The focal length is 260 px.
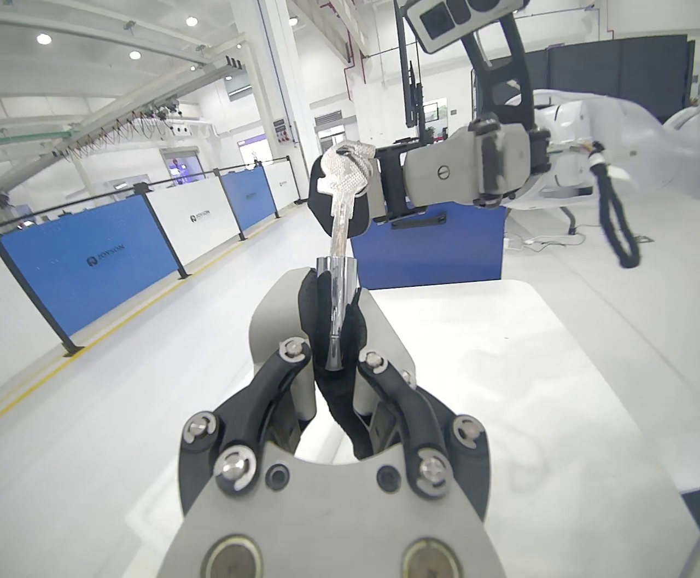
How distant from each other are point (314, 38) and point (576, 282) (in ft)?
23.91

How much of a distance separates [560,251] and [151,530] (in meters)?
2.62

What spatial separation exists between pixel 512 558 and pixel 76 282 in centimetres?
333.8

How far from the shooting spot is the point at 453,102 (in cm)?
532.6

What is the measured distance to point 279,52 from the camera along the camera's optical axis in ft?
14.15

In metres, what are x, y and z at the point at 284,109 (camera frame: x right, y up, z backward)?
(-0.976, 3.597, -4.986)

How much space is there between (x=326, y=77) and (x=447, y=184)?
801.9 centimetres

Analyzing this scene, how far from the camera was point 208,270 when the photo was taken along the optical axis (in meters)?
3.45

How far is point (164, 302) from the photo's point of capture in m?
2.79

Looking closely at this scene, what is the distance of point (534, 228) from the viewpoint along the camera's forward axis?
2401mm

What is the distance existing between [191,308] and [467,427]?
9.213 feet

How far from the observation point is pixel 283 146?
561.3 cm

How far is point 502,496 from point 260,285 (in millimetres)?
2500

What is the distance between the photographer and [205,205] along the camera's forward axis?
3866mm

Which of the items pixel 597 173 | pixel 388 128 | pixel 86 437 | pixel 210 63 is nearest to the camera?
pixel 597 173

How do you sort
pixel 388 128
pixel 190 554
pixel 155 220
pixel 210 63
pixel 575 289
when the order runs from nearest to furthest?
1. pixel 190 554
2. pixel 575 289
3. pixel 155 220
4. pixel 210 63
5. pixel 388 128

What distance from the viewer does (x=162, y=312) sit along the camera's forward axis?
256.5cm

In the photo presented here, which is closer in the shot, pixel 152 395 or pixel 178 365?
pixel 152 395

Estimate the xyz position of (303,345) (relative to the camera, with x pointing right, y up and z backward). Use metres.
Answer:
(-0.011, -0.017, -0.089)

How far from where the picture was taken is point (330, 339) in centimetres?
11.2

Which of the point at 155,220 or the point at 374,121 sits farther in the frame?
the point at 374,121

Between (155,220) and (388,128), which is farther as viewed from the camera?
(388,128)

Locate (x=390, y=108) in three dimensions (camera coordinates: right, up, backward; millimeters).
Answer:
(1423, 4705, -6477)
